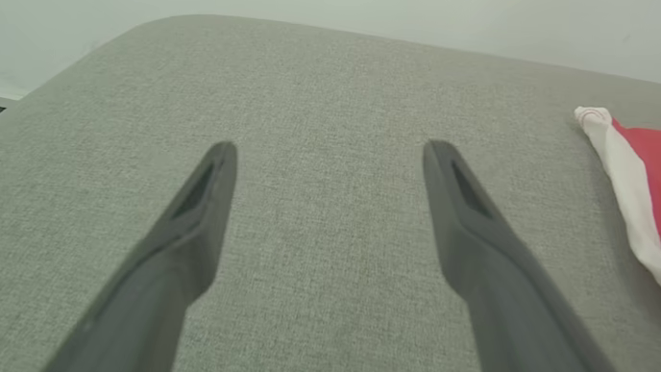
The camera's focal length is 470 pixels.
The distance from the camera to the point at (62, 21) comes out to 72 cm.
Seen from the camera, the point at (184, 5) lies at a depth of 67 cm.
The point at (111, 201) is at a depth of 27 cm.
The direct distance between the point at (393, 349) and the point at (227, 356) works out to 7 cm.
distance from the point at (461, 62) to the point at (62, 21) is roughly 64 cm
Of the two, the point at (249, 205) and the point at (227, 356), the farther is the point at (249, 205).
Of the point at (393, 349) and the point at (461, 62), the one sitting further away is the point at (461, 62).
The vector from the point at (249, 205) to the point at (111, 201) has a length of 8 cm.
